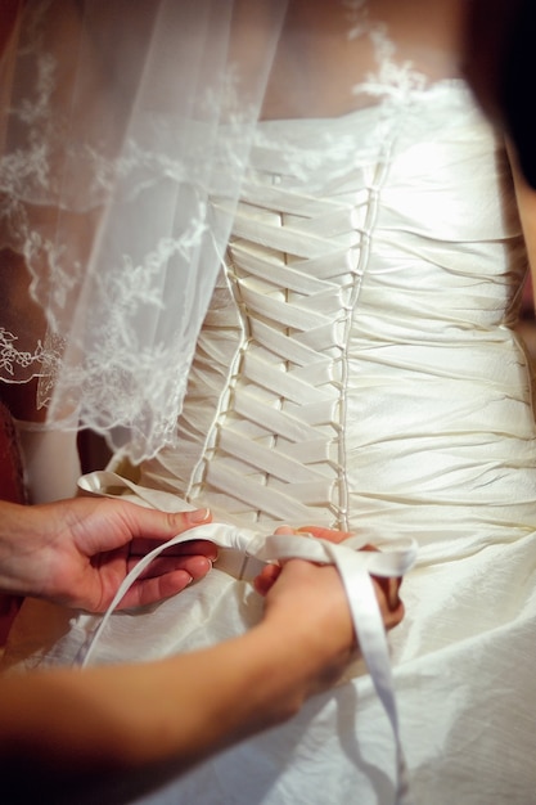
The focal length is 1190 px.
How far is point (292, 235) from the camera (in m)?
0.88
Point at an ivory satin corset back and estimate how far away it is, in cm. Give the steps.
Position in the image: (364, 332)
Endpoints: (318, 521), (422, 93)
Apparent size = sqrt((422 - 318)**2 + (521 - 93)**2) = 440 px
Actual size ~ 33.0 cm
Depth = focal length * actual size / apparent size = 1190 * 33.0 / 440 = 89.2 cm
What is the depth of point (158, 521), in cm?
90.2
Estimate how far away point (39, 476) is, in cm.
109.1
